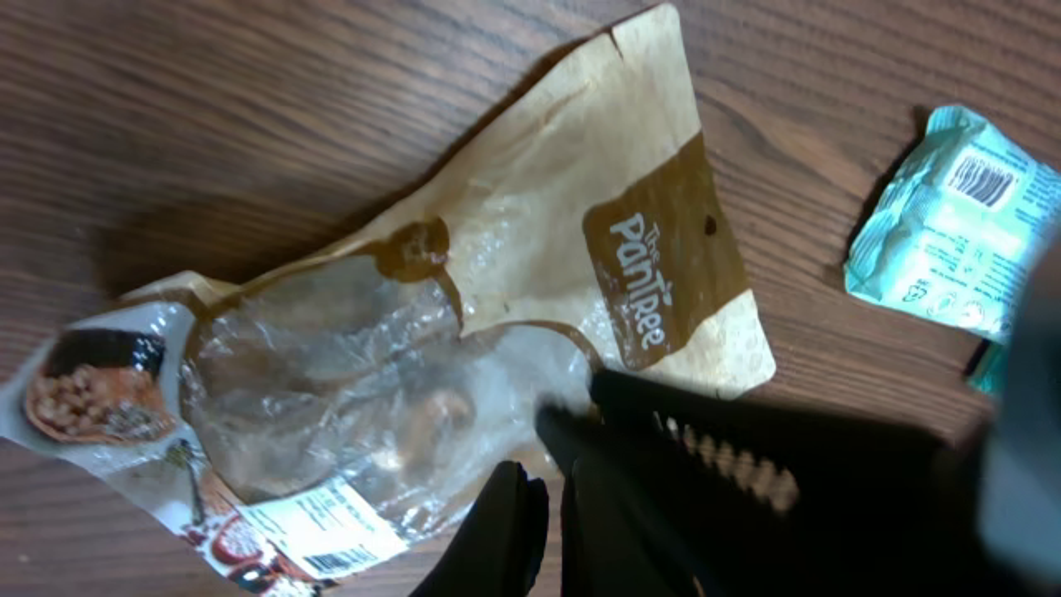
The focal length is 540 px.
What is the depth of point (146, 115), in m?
0.148
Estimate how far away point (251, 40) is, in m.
0.148
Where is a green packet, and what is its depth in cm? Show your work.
Pixel: (952, 239)
Edge pixels: (919, 316), (998, 131)
Apparent span = √((998 - 919)² + (316 - 131)²) = 201 px
Real span ≈ 7.6 cm
Depth = focal length × real span / apparent span = 540 × 7.6 / 201 = 20.4 cm
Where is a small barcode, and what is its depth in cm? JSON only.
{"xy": [982, 179], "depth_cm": 20.8}
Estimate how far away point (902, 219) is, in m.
0.216
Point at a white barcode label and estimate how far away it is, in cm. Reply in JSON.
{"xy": [322, 524], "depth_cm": 17.9}
